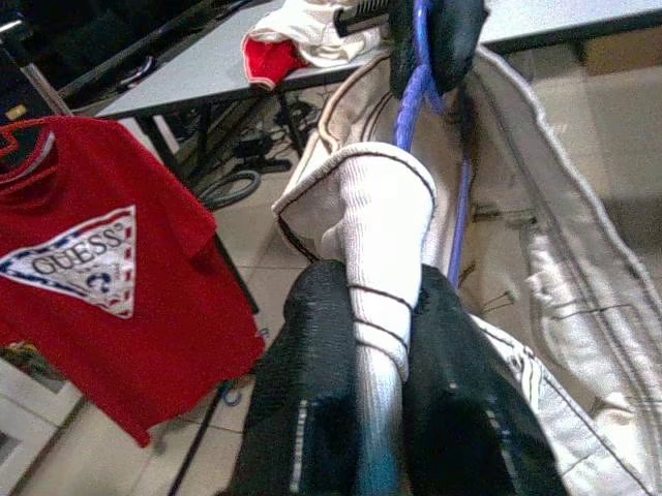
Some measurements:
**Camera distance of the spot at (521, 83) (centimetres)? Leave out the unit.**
19.1

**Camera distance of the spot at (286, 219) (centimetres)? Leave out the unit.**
12.1

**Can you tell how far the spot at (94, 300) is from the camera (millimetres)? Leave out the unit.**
711

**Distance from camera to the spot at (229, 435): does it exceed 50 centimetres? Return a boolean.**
true

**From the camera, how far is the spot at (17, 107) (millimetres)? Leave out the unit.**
1026

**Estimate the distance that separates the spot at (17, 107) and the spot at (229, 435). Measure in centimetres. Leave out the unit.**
97.2

